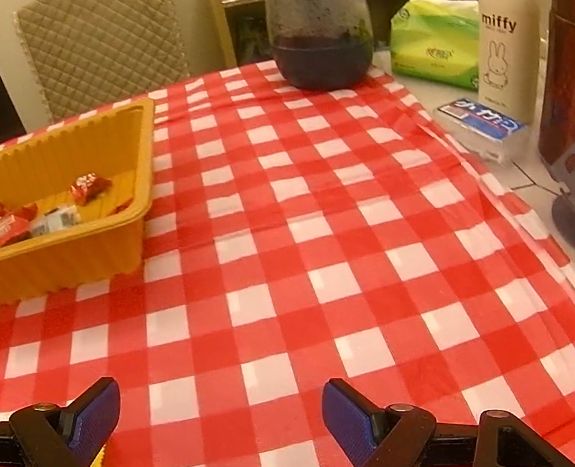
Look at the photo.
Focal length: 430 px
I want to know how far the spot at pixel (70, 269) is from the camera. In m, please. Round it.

0.29

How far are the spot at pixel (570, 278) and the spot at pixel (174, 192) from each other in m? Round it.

0.33

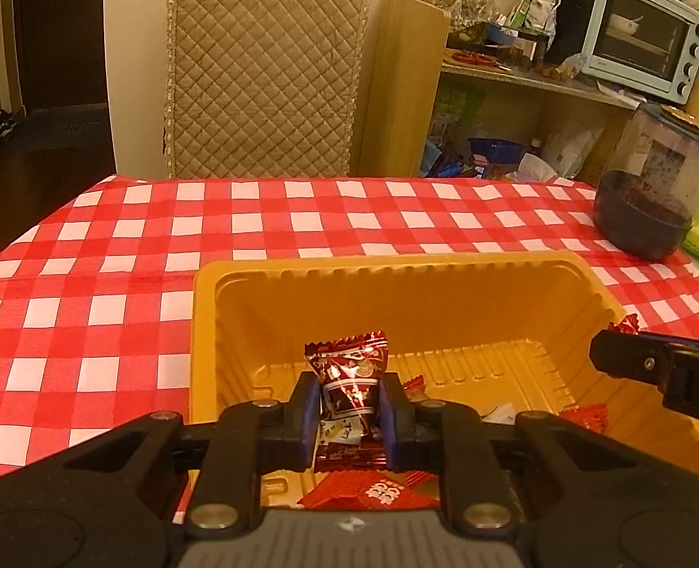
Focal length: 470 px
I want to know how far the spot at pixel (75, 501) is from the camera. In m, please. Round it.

0.06

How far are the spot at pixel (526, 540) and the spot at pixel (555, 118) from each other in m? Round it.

1.42

